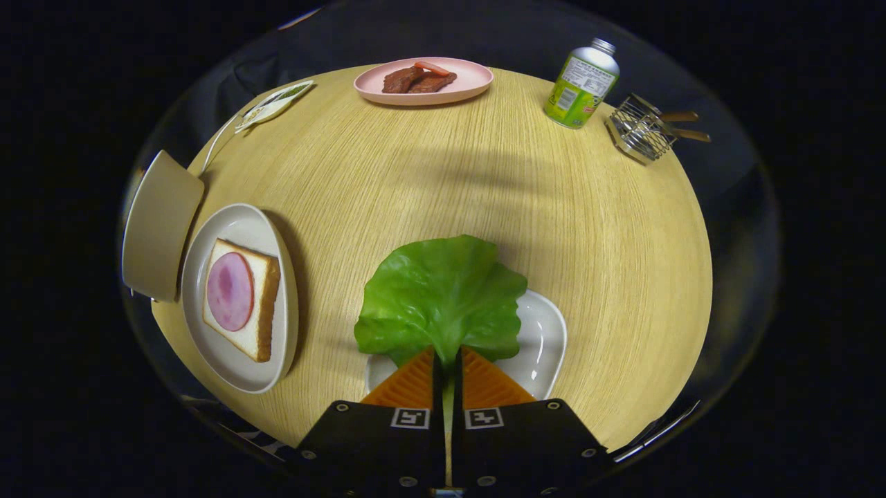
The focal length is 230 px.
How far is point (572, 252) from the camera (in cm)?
17.4
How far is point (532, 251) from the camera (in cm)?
17.3
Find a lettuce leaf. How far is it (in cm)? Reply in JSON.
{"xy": [443, 297], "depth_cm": 14.1}
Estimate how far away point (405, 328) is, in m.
0.141
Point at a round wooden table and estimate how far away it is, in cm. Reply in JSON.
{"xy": [430, 187], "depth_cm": 18.6}
